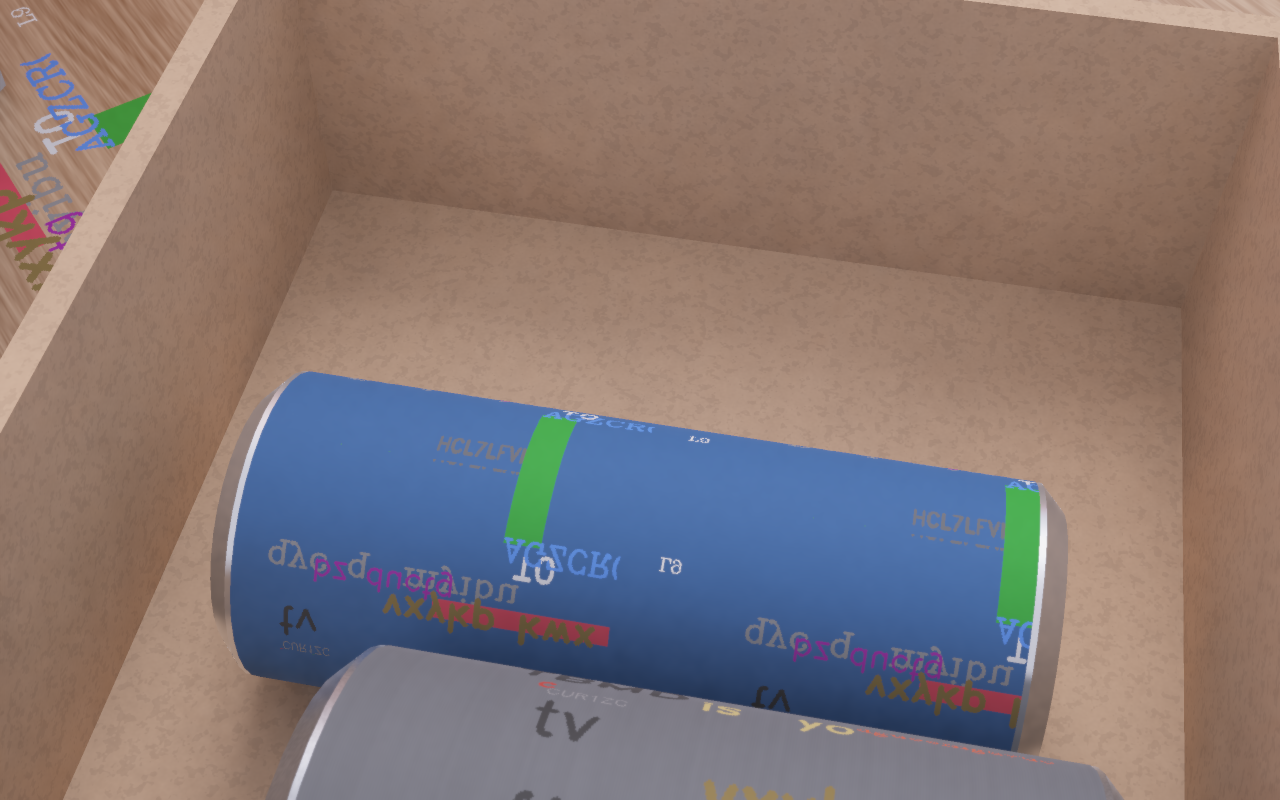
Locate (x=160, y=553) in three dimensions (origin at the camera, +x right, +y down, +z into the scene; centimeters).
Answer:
(-8.9, 2.9, 32.2)

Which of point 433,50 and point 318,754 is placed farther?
point 433,50

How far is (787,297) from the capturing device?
370 millimetres

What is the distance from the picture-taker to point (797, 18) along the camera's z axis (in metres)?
0.330

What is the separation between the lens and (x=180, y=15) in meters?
0.435

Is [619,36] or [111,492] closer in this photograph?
[111,492]

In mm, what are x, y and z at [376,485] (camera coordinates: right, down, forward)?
(-42, 13, 273)

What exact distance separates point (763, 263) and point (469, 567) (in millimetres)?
132

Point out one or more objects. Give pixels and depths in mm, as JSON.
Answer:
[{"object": "can", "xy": [638, 560], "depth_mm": 266}]

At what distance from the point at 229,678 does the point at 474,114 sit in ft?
0.423

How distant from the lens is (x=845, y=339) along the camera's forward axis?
0.362 meters

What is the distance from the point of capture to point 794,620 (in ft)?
0.861

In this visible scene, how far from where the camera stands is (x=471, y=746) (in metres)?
0.221

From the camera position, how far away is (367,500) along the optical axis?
27.2cm

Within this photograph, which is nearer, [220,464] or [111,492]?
[111,492]

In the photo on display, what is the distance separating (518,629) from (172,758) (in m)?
0.075

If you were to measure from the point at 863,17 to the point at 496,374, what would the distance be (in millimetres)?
102

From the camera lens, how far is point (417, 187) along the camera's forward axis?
0.385 meters
